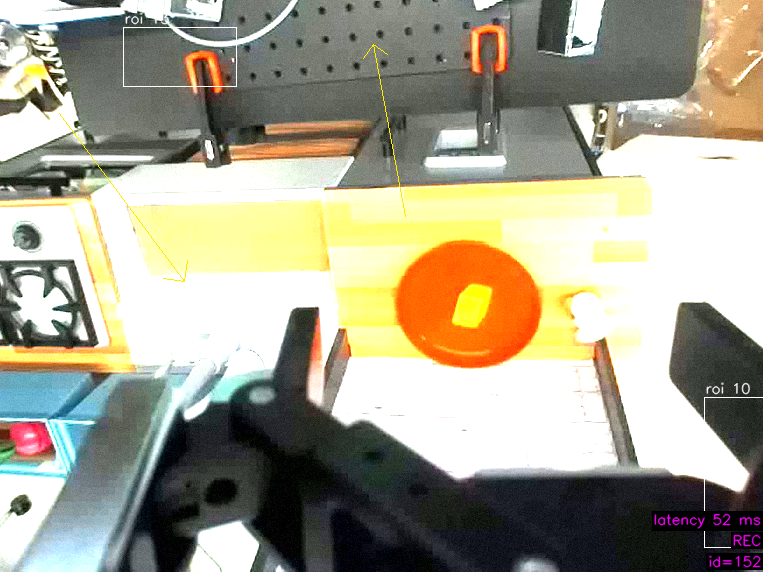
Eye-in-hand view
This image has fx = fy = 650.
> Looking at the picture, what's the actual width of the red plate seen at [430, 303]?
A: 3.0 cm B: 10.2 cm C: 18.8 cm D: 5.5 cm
C
